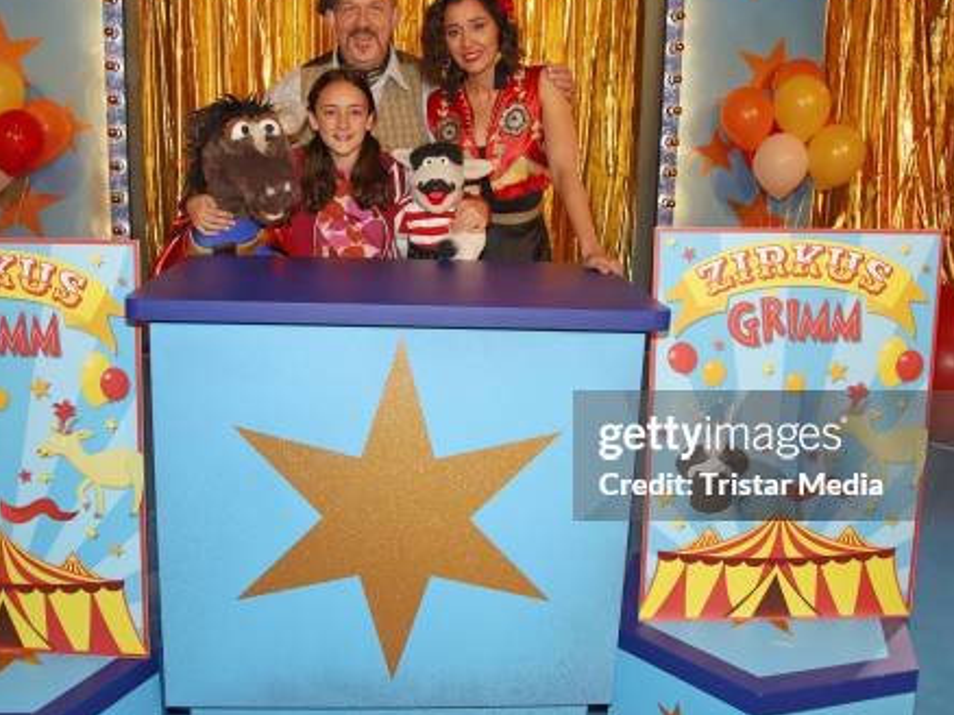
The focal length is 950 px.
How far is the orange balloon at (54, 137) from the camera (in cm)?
385.0
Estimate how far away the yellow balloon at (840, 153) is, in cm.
381.4
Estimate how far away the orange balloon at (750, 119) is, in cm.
389.3
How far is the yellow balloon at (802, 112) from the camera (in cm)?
381.1
